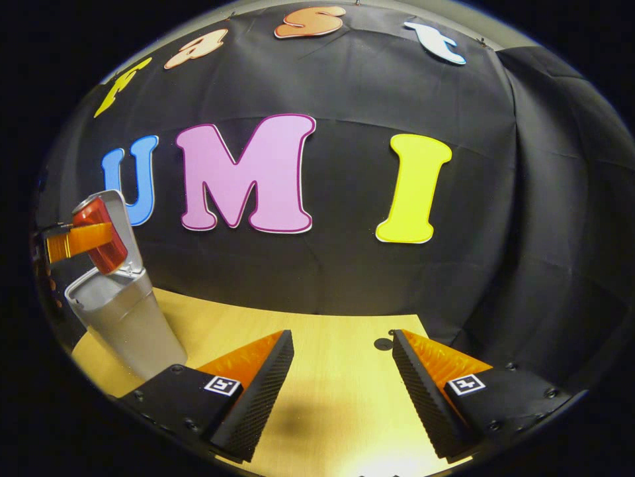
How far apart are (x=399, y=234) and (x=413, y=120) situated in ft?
1.093

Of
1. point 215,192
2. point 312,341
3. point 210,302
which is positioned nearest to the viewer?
point 215,192

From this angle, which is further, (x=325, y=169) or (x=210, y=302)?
(x=210, y=302)

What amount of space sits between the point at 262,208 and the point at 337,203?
0.179 metres

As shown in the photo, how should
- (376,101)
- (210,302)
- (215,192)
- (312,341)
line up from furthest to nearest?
(210,302) → (312,341) → (215,192) → (376,101)

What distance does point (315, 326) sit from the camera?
0.617m

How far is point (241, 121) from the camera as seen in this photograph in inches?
15.92

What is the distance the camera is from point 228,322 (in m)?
0.608

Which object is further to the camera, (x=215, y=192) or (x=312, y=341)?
(x=312, y=341)

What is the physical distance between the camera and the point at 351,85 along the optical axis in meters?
0.362

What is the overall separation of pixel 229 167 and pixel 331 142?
245 millimetres

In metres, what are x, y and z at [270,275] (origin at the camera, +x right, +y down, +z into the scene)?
(-0.139, 0.120, 0.594)

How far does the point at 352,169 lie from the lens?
0.449 m

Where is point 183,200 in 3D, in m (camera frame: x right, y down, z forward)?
(-0.374, -0.120, 0.490)

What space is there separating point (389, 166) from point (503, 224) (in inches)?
17.55

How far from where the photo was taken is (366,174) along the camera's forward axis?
452 millimetres

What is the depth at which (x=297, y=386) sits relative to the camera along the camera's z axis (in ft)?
1.260

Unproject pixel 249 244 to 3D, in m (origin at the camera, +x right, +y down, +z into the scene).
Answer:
(-0.182, 0.016, 0.545)

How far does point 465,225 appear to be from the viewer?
1.611 ft

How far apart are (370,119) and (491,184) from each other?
0.406 m

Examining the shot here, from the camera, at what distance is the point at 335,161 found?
0.443m

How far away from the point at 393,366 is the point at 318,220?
0.482 meters
